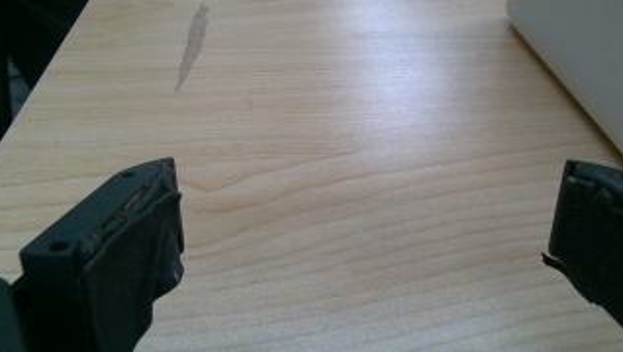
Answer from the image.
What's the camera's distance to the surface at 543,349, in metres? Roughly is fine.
Close to 0.12m.
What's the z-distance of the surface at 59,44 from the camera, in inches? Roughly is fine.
It's roughly 49in from the lens.
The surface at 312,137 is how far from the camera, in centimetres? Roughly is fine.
About 18cm.
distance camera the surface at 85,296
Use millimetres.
Looks like 62mm.
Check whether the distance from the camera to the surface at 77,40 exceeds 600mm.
No
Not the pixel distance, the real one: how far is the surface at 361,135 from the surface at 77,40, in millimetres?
~178mm
